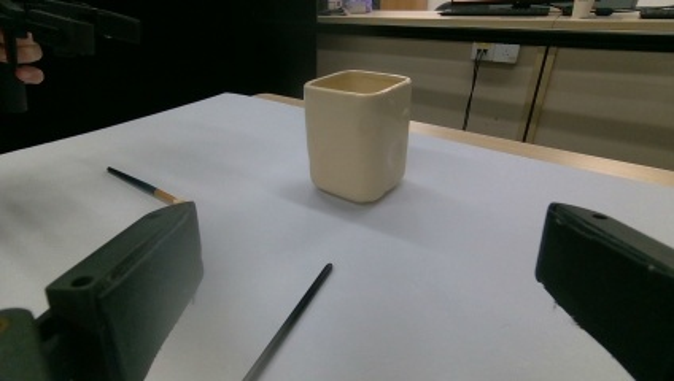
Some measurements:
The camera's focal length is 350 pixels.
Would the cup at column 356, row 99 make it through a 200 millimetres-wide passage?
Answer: yes
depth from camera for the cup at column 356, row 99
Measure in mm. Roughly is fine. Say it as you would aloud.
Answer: two hundred eighty-two millimetres
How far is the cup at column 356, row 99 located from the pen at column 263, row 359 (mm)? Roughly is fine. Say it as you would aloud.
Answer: two hundred millimetres
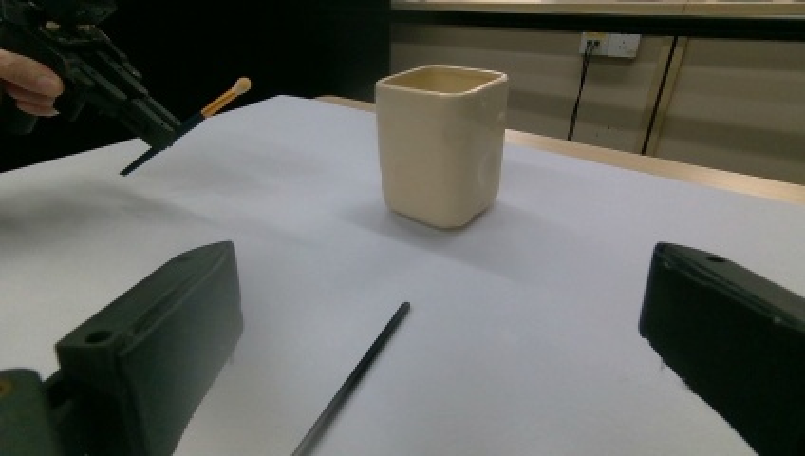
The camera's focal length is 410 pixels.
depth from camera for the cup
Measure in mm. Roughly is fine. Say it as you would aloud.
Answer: two hundred seventy-four millimetres
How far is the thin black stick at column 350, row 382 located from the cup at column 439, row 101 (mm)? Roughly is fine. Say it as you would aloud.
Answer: one hundred eighty-two millimetres
